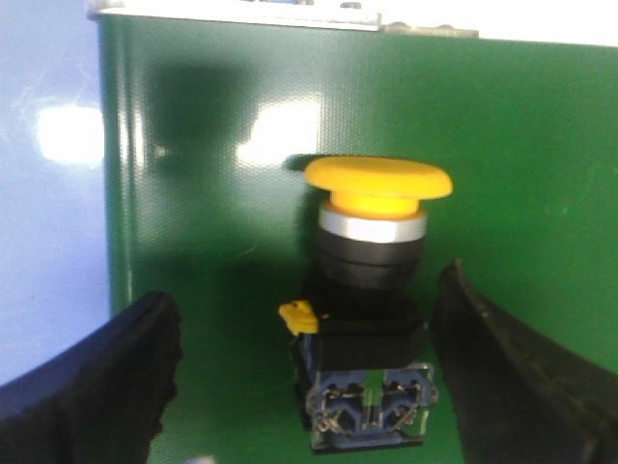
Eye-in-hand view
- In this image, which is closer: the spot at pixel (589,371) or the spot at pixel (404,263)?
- the spot at pixel (589,371)
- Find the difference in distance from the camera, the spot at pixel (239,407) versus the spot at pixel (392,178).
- It's 1.1 in farther away.
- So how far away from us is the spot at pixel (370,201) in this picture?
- Its depth is about 4.9 in.
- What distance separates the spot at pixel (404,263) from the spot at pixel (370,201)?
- approx 0.7 in
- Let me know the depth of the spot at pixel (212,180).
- About 5.4 in.
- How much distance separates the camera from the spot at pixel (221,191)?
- Depth: 5.4 in.
